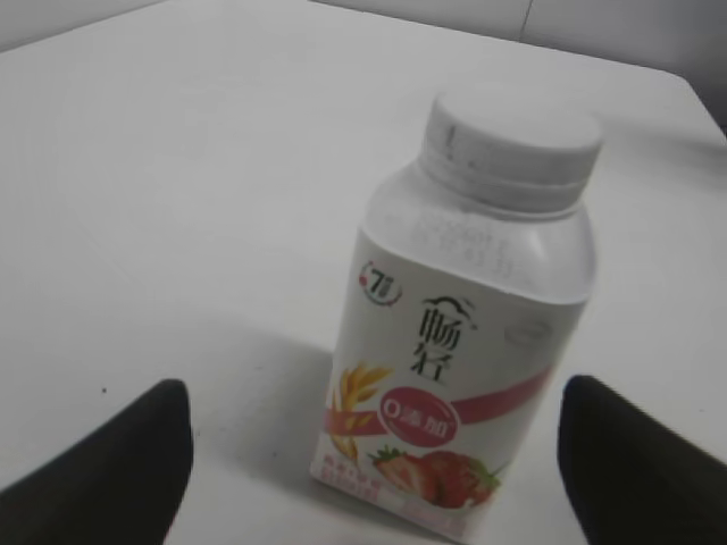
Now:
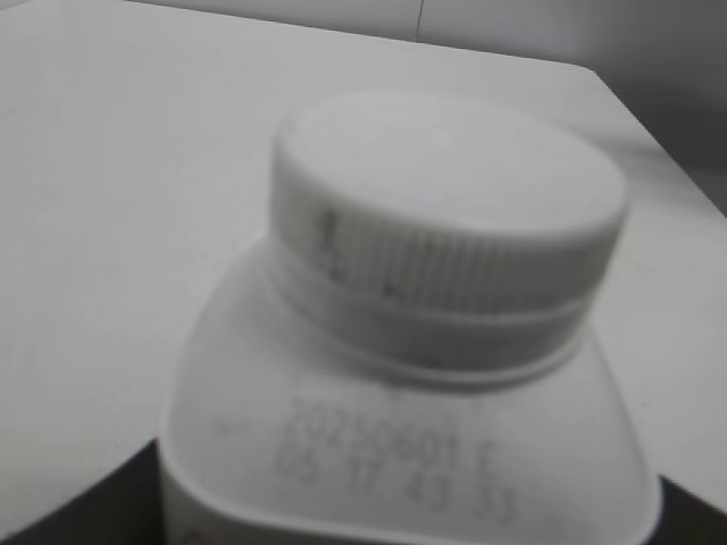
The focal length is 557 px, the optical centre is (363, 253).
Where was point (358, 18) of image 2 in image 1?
[467, 18]
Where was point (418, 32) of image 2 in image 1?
[522, 34]
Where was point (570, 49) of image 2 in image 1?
[663, 57]
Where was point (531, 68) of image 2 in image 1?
[621, 71]
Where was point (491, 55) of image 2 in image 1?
[586, 57]
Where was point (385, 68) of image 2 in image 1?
[486, 63]
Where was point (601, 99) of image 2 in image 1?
[683, 103]
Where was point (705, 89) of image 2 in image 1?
out of view
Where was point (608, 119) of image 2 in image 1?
[685, 120]
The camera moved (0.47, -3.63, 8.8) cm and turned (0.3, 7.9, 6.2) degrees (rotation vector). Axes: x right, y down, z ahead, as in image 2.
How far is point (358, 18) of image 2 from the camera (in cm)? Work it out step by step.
Match in image 1: (467, 18)
Lens distortion: small
Without the rotation = (467, 18) rotated by (-0.3, -7.9, -6.2) degrees = (364, 19)
Disparity in x = 364 - 358 = 6 px, too small to triangulate
Depth ≈ 61.0 cm
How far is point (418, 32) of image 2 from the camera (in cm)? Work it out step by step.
Match in image 1: (522, 34)
Lens distortion: small
Without the rotation = (522, 34) rotated by (-0.3, -7.9, -6.2) degrees = (418, 32)
Disparity in x = 418 - 418 = 0 px, too small to triangulate
Depth ≈ 61.2 cm
